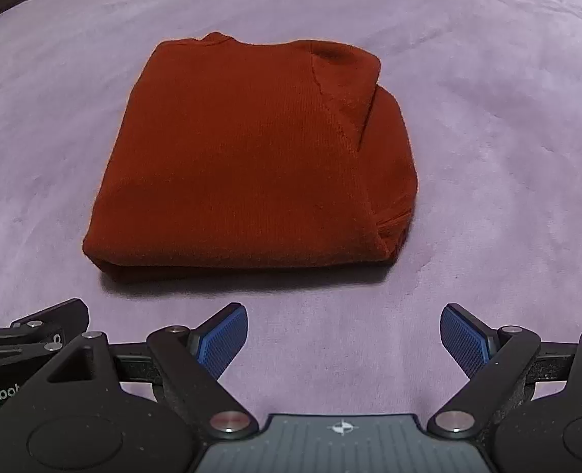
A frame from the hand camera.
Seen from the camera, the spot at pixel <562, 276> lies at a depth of 0.21 meters.
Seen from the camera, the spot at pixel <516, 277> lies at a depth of 0.22 meters.
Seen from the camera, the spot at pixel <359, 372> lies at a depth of 0.21 meters.
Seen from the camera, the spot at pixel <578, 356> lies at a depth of 0.07 meters.
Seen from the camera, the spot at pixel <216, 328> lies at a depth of 0.11 meters.
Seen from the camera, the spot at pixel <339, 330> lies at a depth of 0.23 meters.
